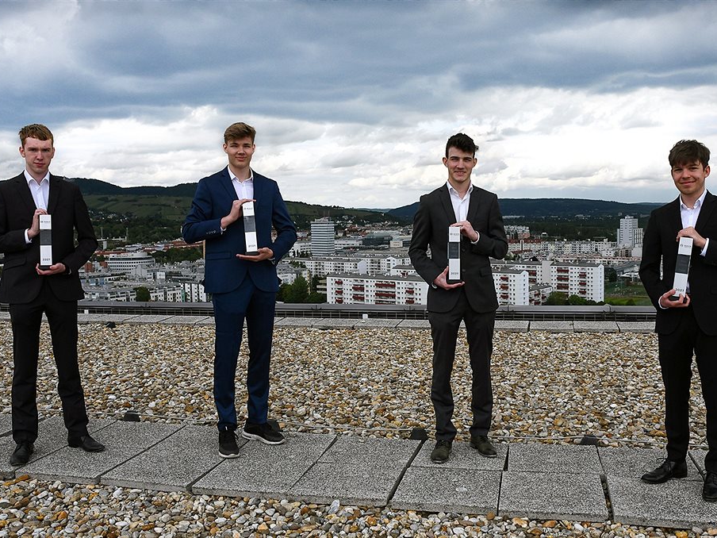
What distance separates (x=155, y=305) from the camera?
495 inches

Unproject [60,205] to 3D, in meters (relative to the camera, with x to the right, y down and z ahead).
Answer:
(-1.87, -0.40, 4.16)

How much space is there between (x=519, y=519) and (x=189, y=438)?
7.79 feet

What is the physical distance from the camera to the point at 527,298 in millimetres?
27171

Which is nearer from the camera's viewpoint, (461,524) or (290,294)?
(461,524)

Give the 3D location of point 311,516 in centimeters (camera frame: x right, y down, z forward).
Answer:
(-24, 127, 333)

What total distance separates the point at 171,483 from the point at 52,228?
1718 mm

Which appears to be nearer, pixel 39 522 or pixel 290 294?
pixel 39 522

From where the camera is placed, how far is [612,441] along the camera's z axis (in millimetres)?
4581

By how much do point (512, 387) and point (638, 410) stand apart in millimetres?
1247

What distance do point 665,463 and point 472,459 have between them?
3.59ft

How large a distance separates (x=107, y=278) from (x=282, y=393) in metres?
28.1

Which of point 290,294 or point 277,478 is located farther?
point 290,294

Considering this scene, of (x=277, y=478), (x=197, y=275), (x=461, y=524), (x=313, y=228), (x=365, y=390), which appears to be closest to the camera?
(x=461, y=524)

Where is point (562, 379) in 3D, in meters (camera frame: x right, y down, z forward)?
(2.09, 1.13, 6.53)

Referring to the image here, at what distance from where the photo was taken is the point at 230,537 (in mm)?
3162

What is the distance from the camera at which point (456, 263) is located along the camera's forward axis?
3614 mm

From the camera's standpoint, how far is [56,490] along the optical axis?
12.3 feet

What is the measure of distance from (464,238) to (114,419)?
317cm

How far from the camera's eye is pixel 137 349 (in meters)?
8.83

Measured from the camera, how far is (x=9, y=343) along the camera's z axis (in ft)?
31.3

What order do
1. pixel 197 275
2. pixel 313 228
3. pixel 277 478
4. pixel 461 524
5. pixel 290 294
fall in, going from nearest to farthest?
pixel 461 524 → pixel 277 478 → pixel 290 294 → pixel 197 275 → pixel 313 228

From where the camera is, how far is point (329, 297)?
1234 inches
